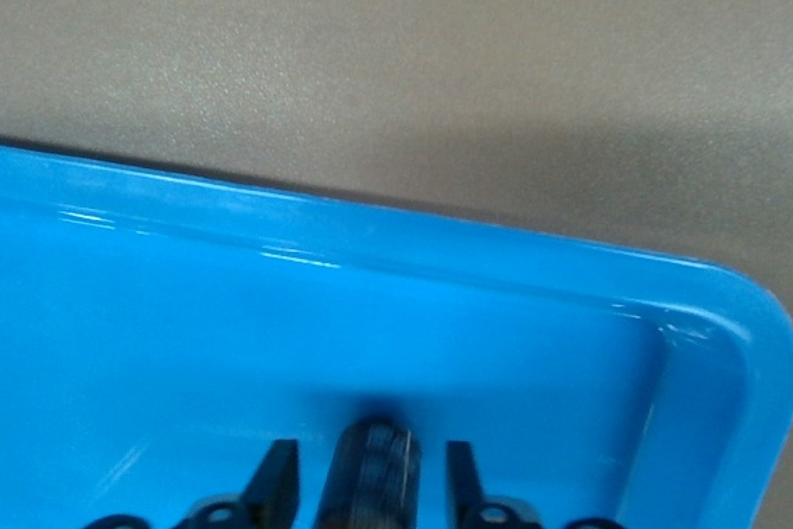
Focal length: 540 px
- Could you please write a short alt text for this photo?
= A dark cylindrical object between black gripper fingers over a blue tray.
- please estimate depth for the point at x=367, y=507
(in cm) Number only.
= 14.7
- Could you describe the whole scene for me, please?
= A glossy blue tray with raised edges and a rounded corner lies on a plain brownish-grey surface. At the bottom of the view, two black gripper fingers sit on either side of a dark, shiny cylindrical object. The rest of the visible part of the tray looks empty, with a few light reflections along its rim.
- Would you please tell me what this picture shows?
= It shows a close view of a shiny blue tray with a rounded corner on a brownish-grey surface, with a dark cylindrical object between two black gripper fingers.
